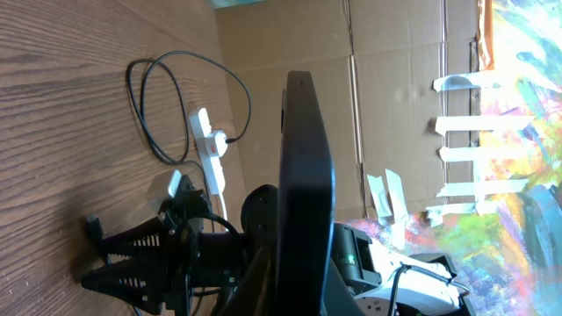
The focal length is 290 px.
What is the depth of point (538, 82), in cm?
96.8
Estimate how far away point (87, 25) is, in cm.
33.2
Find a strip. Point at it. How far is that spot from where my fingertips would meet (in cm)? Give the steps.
Where the fingertips would meet: at (278, 259), depth ≈ 9.5 cm
Strip: at (490, 122), depth ≈ 100.5 cm
Forward = object depth - fingertip depth = 100.5 - 9.5 = 91.0 cm
Right of the fingertips ≈ 74.3 cm
Down from the fingertips ≈ -16.2 cm
Distance = sqrt(forward^2 + right^2 + down^2) = sqrt(91.0^2 + 74.3^2 + (-16.2)^2) = 118.6 cm
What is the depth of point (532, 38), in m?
0.934
